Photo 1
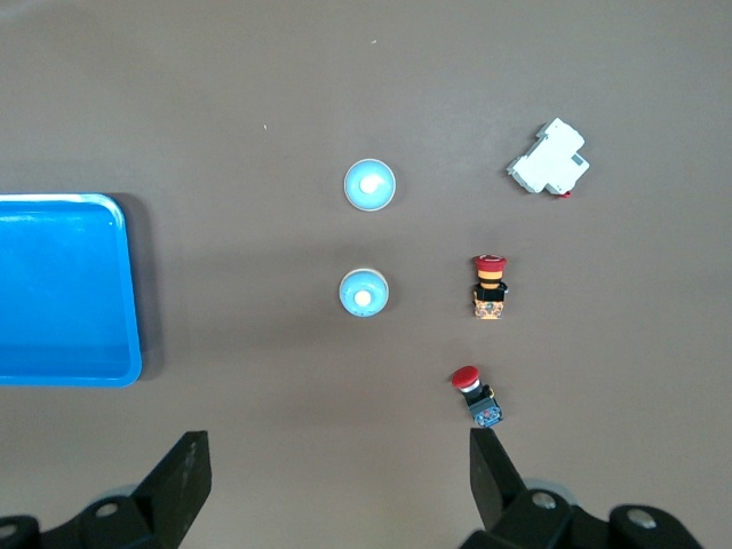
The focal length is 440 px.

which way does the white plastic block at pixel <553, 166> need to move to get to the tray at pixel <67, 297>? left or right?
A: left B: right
A
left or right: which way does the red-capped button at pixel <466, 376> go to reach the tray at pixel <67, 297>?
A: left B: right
A
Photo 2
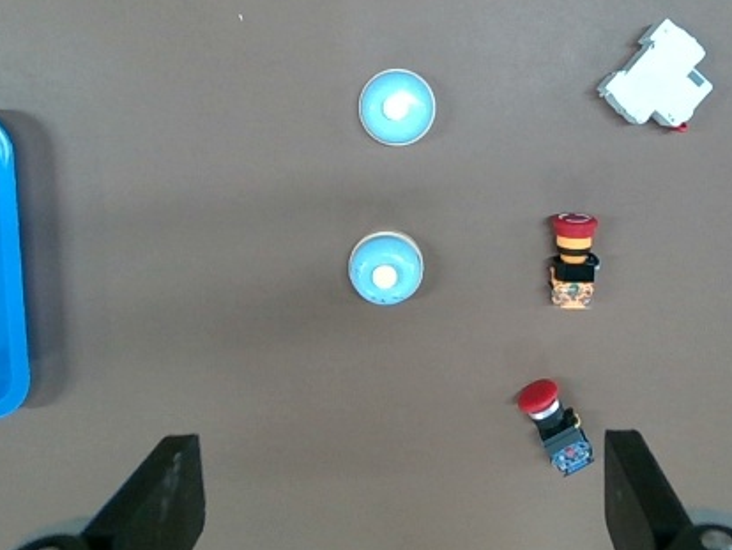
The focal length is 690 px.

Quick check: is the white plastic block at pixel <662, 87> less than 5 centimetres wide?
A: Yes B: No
B
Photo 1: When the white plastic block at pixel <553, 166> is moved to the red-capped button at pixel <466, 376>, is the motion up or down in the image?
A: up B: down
B
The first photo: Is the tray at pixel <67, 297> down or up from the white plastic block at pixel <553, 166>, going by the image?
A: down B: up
A
